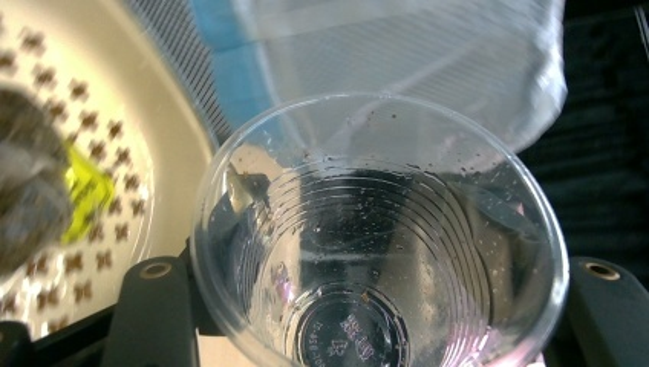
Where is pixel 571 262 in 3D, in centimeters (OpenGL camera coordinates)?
(5.2, -1.7, -6.9)

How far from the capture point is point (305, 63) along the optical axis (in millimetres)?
154

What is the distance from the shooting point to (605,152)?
29.29 inches

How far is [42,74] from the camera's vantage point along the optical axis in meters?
0.111

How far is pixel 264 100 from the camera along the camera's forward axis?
17.0 centimetres

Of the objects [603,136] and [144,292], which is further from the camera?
[603,136]

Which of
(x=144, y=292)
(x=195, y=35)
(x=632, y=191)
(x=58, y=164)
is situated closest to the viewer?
(x=144, y=292)

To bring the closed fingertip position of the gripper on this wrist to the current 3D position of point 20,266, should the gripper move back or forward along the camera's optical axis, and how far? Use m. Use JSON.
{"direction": "back", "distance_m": 0.021}

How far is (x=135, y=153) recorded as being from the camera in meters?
0.142

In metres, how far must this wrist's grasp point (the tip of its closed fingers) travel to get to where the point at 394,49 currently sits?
0.072

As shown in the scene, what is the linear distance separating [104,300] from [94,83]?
0.272ft

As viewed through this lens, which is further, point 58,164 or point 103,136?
point 103,136

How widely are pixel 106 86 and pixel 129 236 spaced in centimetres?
6.1

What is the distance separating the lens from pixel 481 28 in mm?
129

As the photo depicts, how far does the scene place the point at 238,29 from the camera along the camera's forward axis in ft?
0.502

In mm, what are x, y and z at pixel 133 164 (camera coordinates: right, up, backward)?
(-81, 8, -141)

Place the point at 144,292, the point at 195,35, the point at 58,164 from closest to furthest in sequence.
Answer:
the point at 144,292
the point at 58,164
the point at 195,35

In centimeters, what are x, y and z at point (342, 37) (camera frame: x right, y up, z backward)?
(0.8, 6.3, -14.3)

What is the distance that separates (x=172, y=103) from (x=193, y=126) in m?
0.013

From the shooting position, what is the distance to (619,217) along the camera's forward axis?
2.385ft

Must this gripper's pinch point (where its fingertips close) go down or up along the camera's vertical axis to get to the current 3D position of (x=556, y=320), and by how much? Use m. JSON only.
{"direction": "down", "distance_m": 0.020}

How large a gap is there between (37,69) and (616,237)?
38.45 inches

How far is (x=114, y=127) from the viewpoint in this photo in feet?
0.439

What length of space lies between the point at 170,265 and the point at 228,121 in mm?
123

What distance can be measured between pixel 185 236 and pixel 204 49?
0.299 ft

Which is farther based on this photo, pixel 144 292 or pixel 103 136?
pixel 103 136

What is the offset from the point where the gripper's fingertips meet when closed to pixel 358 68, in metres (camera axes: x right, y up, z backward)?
(0.007, 0.058, -0.037)
